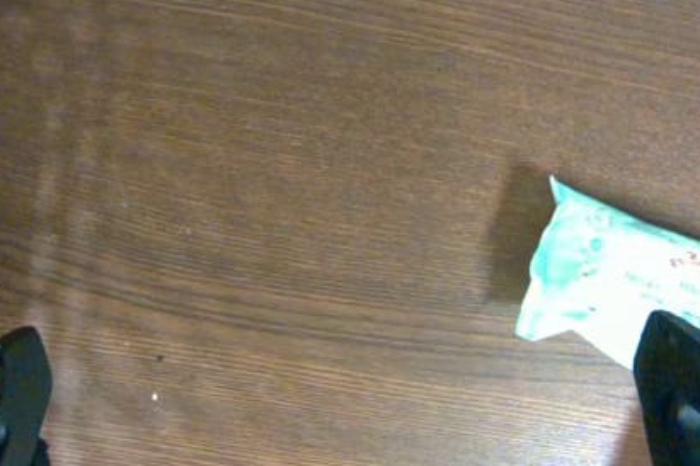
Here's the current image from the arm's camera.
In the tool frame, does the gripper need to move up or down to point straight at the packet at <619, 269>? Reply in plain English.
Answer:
In the gripper frame, pointing straight at the packet at <619, 269> requires the gripper to move down.
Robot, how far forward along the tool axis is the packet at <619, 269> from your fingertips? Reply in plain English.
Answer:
The fingertips would draw level with the packet at <619, 269> after a forward move of 146 mm.
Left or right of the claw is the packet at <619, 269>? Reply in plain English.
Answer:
In the photo, the packet at <619, 269> is found to the right of the gripper.
